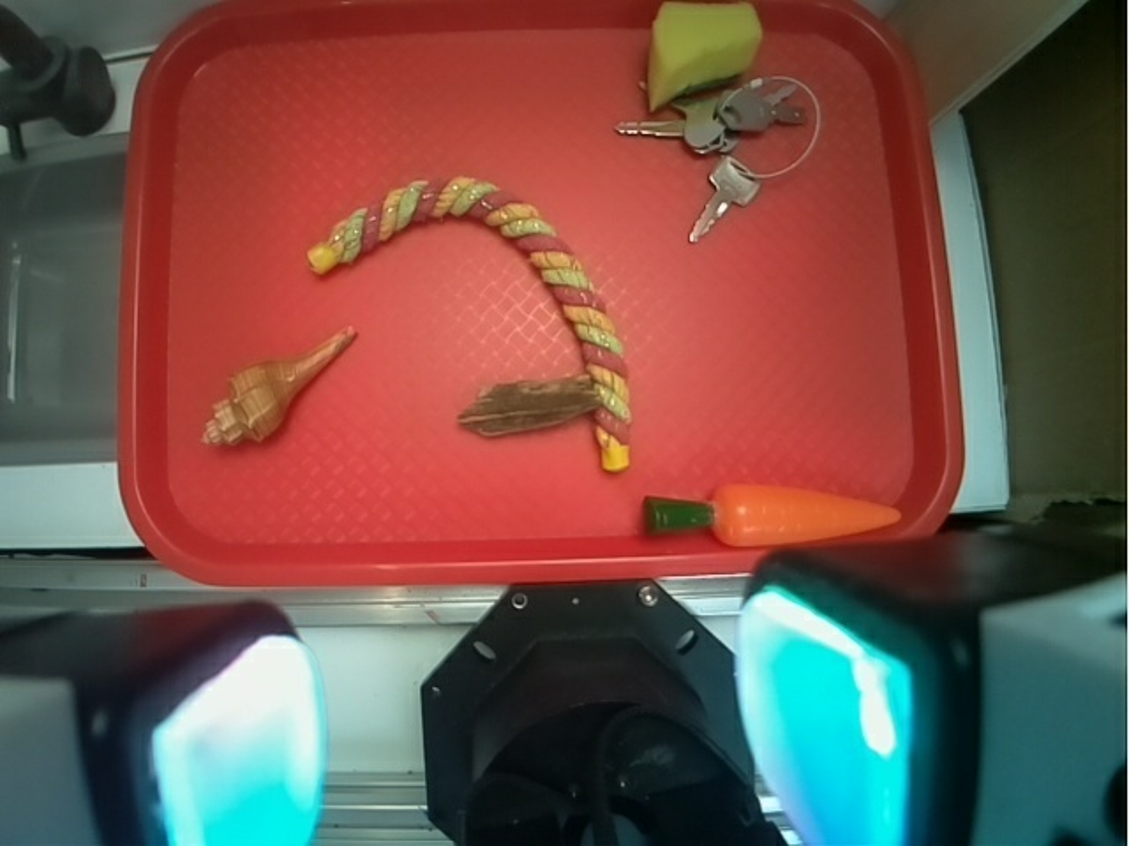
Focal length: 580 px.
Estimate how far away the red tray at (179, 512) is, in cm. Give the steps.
Real size ≈ 41.1 cm
Edge pixels: (122, 293), (948, 293)
Size in the image = 948 − 122 = 826 px
Distance = focal length × real size / size in the image = 580 × 41.1 / 826 = 28.9 cm
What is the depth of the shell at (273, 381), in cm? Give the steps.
Real size ≈ 2.3 cm
Edge pixels: (253, 364), (294, 399)
Size in the image = √((294 − 253)² + (399 − 364)²) = 54 px
Distance = focal length × real size / size in the image = 580 × 2.3 / 54 = 24.7 cm
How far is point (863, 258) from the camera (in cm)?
29.6
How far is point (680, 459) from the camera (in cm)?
28.5
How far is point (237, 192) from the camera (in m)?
0.289
